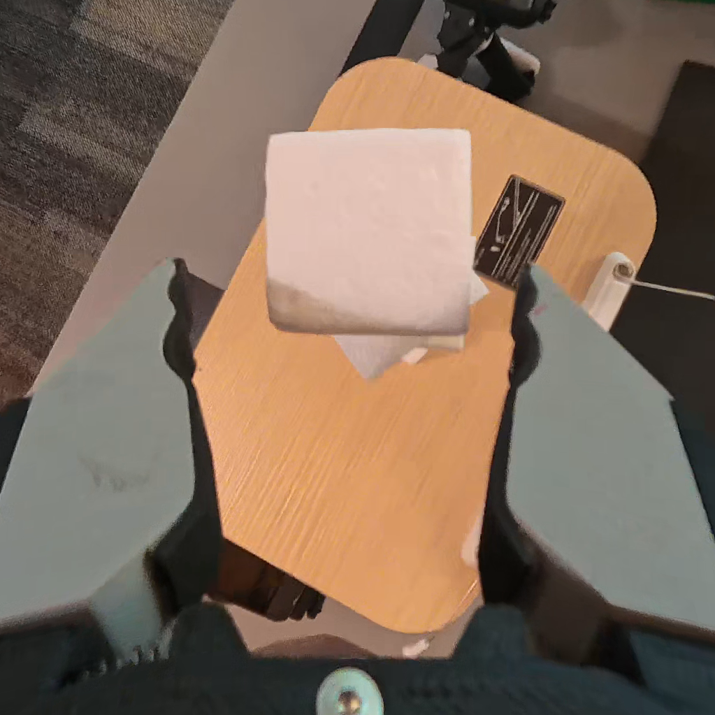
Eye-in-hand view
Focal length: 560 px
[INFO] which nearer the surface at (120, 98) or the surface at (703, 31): surface at (703, 31)
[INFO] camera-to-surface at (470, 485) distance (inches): 14.6
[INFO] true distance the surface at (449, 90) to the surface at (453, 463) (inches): 9.8
